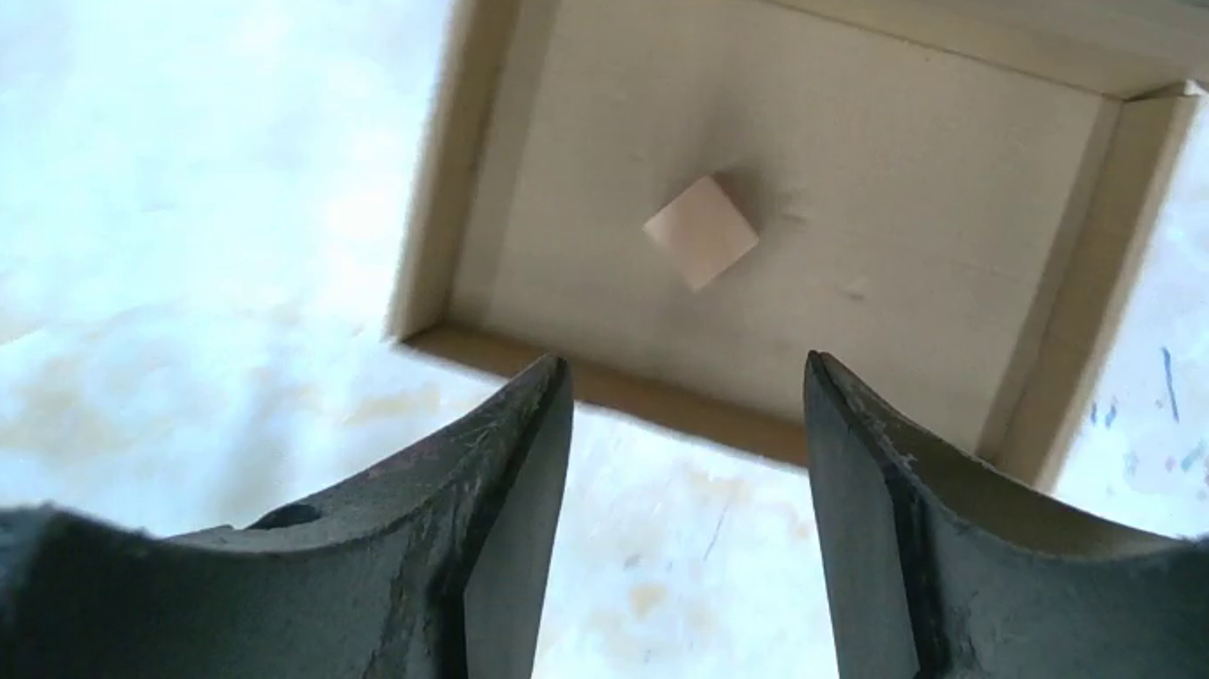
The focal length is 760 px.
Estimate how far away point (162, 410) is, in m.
0.271
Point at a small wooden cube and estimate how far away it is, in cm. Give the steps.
Position in the image: (699, 231)
Edge pixels: (674, 199), (729, 267)
Apparent span = √((729 - 674)² + (267 - 199)²) = 87 px
Actual span ≈ 2.5 cm
Distance from the camera = focal length · actual span / apparent span = 760 · 2.5 / 87 = 21.8 cm
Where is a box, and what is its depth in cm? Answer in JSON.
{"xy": [928, 83], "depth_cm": 23.5}
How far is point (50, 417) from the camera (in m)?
0.275
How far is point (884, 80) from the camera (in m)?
0.236
